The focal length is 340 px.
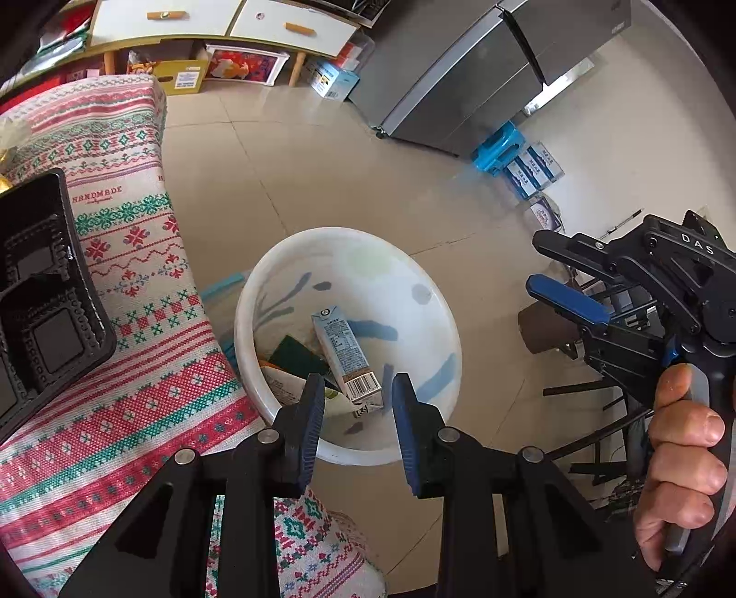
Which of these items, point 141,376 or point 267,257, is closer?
point 141,376

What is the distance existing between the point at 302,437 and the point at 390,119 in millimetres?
1299

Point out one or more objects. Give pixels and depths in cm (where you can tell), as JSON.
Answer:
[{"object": "white basin", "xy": [442, 304], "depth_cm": 26.5}, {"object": "black tray", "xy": [42, 295]}, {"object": "table", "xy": [152, 414], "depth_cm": 10.6}, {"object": "tiled floor", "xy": [295, 175], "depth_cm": 70.4}]

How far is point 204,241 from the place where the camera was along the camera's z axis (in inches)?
19.30

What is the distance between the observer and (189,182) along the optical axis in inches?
20.17

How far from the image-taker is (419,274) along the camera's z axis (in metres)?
0.264

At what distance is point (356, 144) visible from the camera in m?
0.964

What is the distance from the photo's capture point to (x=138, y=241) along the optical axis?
0.430 ft

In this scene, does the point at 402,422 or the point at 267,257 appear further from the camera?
the point at 267,257

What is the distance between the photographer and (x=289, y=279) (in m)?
0.238

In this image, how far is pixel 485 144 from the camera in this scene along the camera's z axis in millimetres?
1744

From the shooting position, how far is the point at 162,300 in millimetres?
131

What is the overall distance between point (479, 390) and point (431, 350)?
615mm

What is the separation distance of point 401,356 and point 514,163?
3.133 m

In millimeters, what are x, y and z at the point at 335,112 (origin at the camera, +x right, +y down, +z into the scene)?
(-103, -858, 1012)

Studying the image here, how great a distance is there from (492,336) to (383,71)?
47.50 inches

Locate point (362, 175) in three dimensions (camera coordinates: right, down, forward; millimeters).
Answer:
(13, -457, 885)
